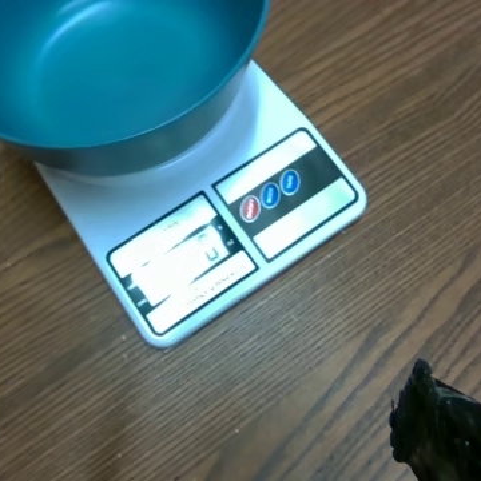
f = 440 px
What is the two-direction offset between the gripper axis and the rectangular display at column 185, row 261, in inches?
left 0.3; down 1.8

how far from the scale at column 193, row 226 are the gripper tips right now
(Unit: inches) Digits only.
6.3

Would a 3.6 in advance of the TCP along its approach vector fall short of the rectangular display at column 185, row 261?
yep

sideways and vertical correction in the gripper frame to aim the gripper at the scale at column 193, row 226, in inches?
left 0.1; down 1.2

